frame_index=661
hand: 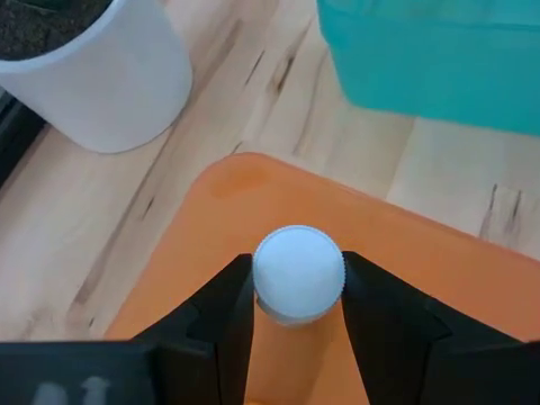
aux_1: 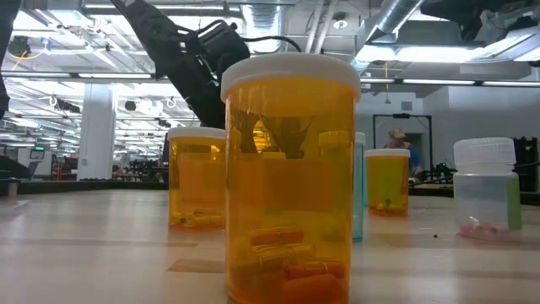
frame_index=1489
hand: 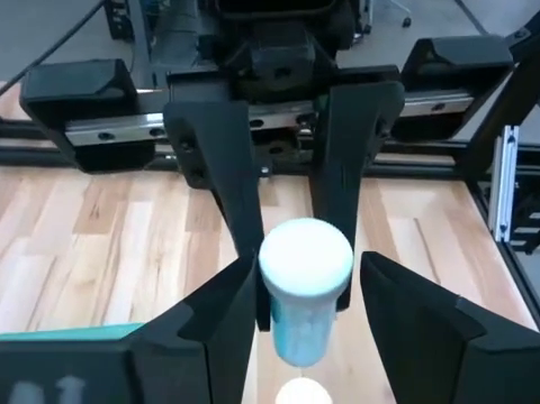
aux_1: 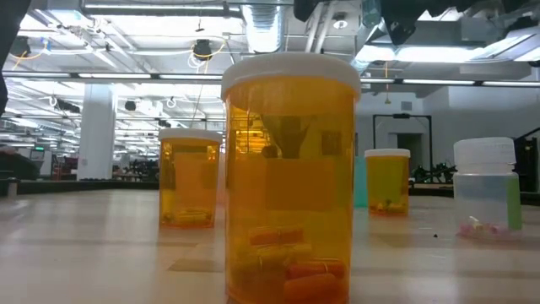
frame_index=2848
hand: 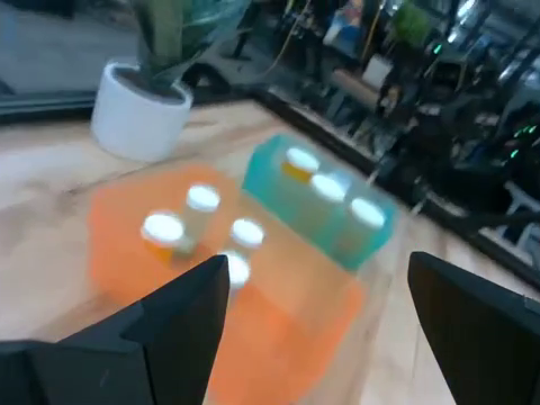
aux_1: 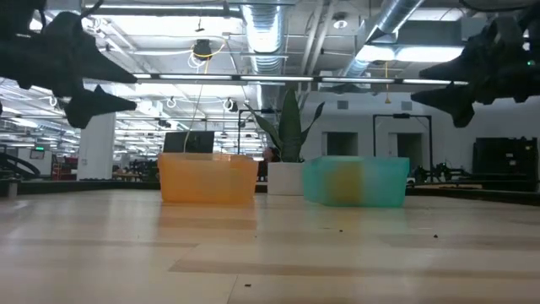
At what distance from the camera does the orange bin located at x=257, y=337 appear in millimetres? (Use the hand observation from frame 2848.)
About 293 mm

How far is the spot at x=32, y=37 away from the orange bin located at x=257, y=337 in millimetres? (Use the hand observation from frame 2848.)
About 3008 mm

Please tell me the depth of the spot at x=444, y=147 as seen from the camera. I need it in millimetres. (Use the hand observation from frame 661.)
About 184 mm

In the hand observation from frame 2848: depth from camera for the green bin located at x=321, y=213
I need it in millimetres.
About 412 mm

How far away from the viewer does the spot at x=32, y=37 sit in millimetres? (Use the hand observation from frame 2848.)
About 2522 mm

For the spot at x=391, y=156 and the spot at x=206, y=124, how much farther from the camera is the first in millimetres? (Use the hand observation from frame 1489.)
About 438 mm

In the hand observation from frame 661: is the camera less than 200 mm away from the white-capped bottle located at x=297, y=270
Yes

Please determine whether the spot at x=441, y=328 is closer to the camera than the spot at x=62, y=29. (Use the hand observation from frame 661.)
Yes

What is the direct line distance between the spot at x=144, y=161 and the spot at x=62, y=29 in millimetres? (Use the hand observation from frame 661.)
About 79 mm

